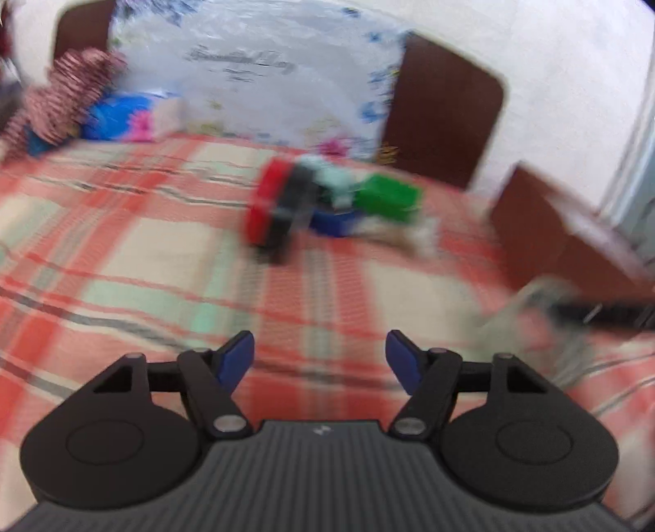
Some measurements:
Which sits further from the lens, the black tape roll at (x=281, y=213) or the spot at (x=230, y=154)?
The spot at (x=230, y=154)
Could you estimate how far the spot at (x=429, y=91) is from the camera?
Approx. 16.9 inches
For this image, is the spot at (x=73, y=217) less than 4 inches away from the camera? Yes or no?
No
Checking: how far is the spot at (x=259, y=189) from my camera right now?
Approx. 8.2 inches
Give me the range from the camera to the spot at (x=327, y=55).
Approx. 15.5 inches
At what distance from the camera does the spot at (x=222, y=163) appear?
Approx. 13.8 inches
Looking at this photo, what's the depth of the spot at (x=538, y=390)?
Approx. 2.6 inches
